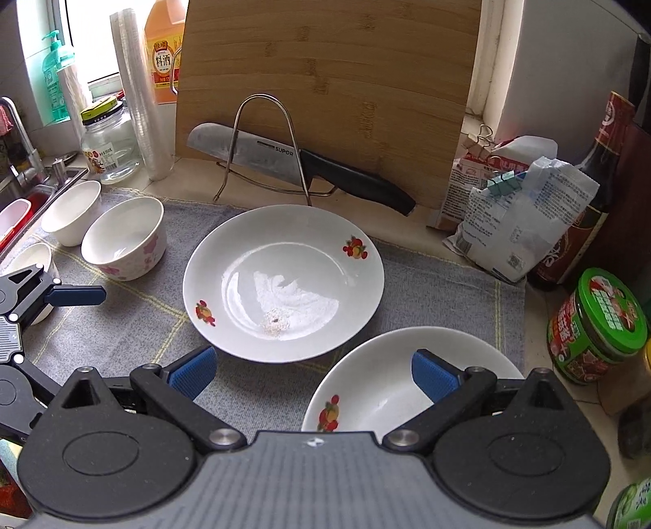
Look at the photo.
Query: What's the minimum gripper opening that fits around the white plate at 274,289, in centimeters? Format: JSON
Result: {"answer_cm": 18}
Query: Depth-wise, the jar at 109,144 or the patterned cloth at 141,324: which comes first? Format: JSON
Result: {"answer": "patterned cloth"}
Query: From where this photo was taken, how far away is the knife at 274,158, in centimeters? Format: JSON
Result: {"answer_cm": 32}
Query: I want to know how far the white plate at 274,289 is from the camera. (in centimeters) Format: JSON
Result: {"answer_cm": 29}
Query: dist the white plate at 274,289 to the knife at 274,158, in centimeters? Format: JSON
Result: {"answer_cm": 15}
